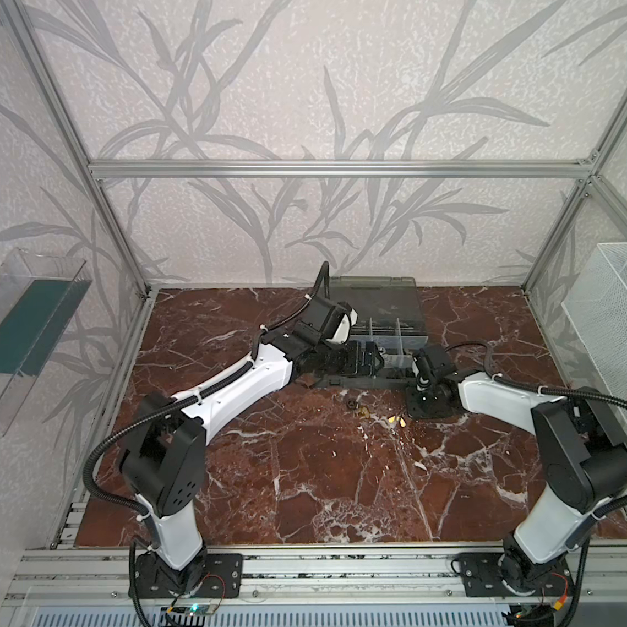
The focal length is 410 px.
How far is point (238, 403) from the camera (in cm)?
54.2
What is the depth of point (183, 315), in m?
1.173
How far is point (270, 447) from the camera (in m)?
0.916
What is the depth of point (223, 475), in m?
0.878
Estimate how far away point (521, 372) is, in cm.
105.2
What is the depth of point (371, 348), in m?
0.769
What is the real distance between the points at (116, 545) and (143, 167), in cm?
82.0
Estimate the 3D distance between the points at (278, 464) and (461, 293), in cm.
74.5
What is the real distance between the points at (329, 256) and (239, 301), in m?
0.304
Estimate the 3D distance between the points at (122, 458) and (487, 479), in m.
0.733
